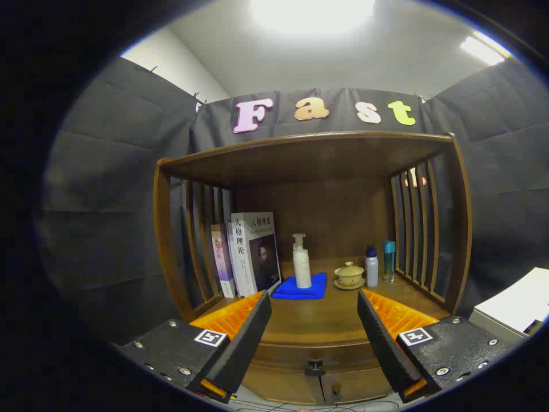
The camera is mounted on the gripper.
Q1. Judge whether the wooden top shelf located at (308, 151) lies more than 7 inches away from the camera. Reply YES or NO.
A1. YES

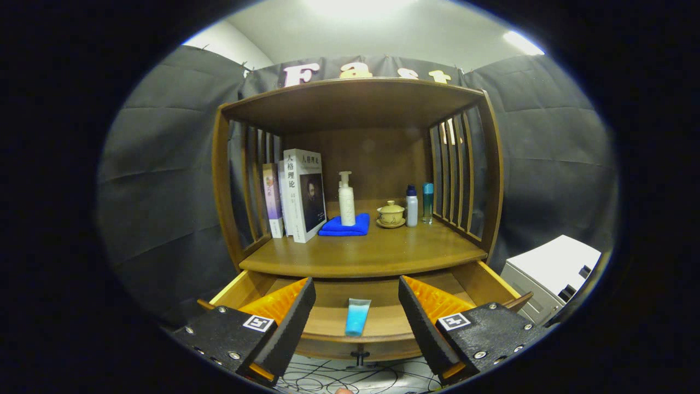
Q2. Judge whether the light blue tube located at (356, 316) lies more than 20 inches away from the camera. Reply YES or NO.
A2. NO

